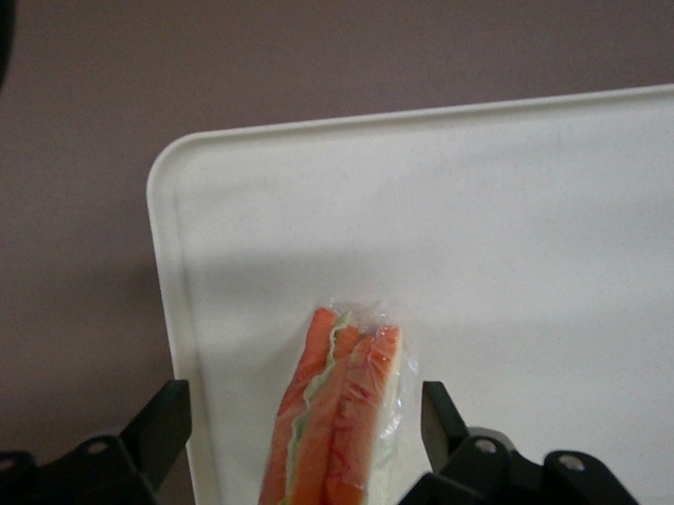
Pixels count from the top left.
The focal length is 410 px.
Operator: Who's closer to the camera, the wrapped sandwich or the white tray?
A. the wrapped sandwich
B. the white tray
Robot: A
